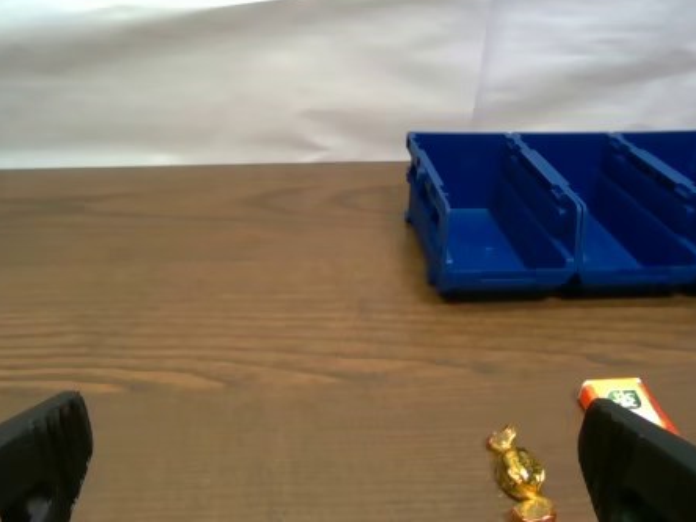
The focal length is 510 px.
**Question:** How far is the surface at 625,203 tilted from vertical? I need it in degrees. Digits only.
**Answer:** 2

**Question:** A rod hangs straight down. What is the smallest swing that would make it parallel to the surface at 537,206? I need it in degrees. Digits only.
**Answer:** 0

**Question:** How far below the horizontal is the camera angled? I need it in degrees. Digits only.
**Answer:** 34

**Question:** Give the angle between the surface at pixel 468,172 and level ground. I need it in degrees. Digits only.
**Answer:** 90

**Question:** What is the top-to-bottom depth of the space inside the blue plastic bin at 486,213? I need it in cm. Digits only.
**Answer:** 8

